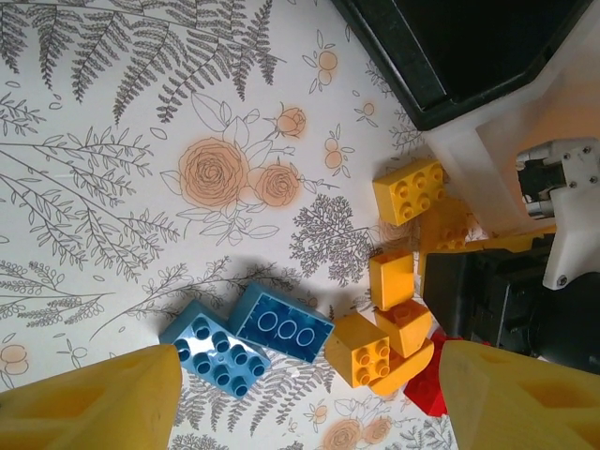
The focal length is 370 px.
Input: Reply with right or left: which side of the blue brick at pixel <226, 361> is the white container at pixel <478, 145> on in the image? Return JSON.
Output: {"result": "right"}
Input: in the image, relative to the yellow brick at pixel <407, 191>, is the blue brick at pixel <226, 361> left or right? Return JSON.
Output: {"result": "left"}
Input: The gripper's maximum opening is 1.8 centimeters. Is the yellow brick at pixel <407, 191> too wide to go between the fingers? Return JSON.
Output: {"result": true}
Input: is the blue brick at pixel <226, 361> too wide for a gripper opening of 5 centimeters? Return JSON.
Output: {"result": false}
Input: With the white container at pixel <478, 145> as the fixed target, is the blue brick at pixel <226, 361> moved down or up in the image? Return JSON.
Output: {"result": "up"}
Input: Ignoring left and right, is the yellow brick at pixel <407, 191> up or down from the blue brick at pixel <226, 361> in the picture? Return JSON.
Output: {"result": "up"}
